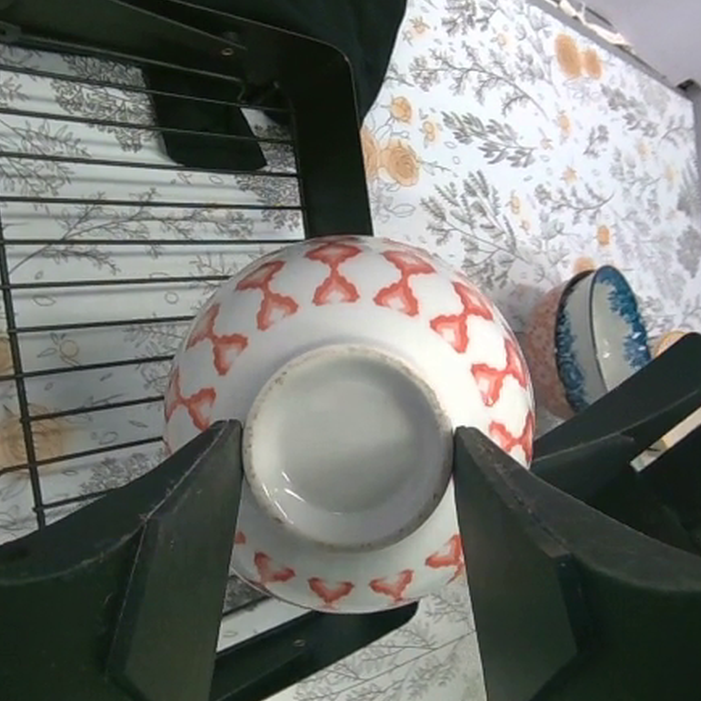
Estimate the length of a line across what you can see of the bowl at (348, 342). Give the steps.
Actual size ≈ 9.8 cm
Edges: (267, 256), (446, 583)
Apparent size = √((446 - 267)² + (583 - 256)²) = 373 px
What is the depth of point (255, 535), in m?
0.160
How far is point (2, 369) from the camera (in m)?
0.262
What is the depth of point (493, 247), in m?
0.471
